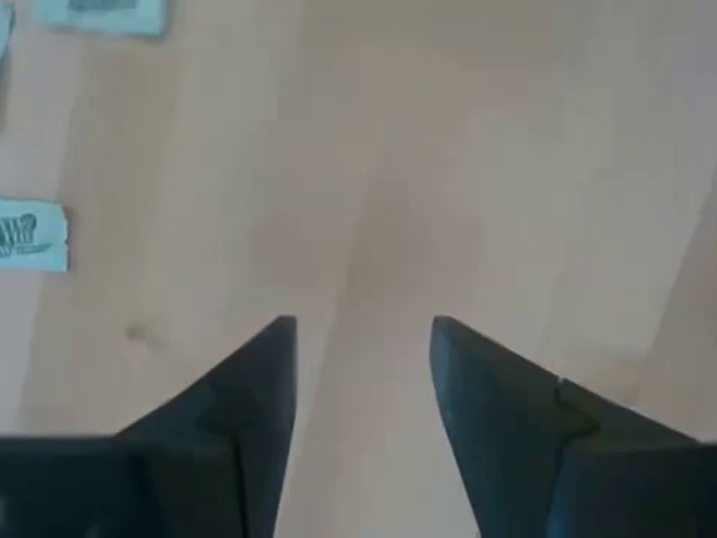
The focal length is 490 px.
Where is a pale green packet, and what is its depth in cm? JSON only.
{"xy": [6, 232], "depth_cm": 22.8}
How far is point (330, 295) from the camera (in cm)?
21.9
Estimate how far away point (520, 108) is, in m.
0.20
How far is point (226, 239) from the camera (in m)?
0.22
